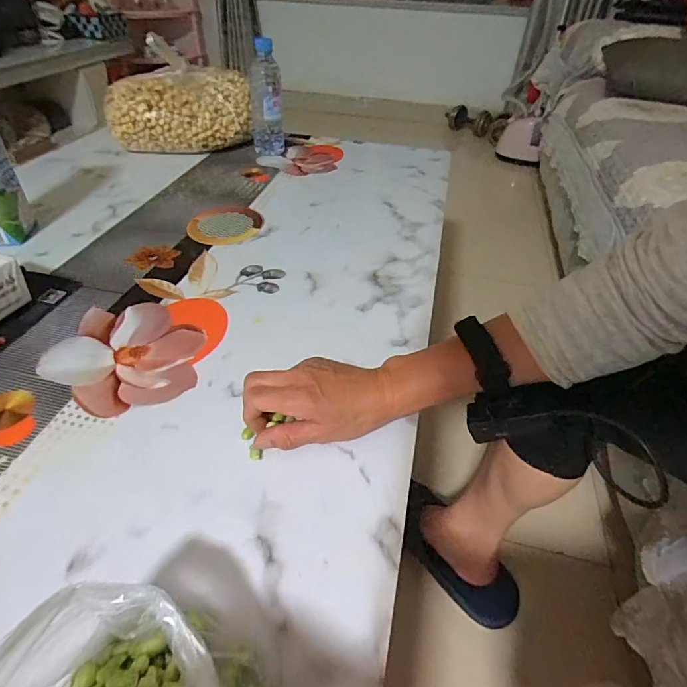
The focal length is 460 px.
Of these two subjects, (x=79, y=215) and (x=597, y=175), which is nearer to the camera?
(x=79, y=215)

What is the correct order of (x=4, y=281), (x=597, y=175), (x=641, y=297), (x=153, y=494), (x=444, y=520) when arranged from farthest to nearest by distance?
(x=597, y=175), (x=444, y=520), (x=4, y=281), (x=153, y=494), (x=641, y=297)

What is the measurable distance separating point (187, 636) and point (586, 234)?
3.644 feet

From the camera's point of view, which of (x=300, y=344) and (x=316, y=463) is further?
(x=300, y=344)

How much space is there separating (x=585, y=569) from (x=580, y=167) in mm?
1057

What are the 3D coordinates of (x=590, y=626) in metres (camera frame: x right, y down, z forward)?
(0.388, 0.440, 0.755)

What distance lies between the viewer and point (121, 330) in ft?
1.696

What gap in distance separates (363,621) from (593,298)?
0.944 ft

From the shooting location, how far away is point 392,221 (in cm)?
74.6

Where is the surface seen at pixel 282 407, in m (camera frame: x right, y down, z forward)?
(-0.050, 0.051, 0.380)

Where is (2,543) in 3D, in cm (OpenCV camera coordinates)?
(-24.7, 14.3, 34.7)

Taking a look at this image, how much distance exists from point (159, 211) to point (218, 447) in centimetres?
47.3

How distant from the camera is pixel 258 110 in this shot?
3.094 feet

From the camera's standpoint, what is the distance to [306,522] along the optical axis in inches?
14.26

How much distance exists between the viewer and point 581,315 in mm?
357

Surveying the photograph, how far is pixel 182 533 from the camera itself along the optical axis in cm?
35.2

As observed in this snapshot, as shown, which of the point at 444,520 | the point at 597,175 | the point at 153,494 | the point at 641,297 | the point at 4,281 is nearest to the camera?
the point at 641,297

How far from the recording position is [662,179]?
915 mm

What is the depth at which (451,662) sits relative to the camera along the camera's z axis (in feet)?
2.452

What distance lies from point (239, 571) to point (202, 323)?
283mm

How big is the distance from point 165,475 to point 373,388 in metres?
0.186

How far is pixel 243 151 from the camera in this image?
0.959 metres

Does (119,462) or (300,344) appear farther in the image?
(300,344)
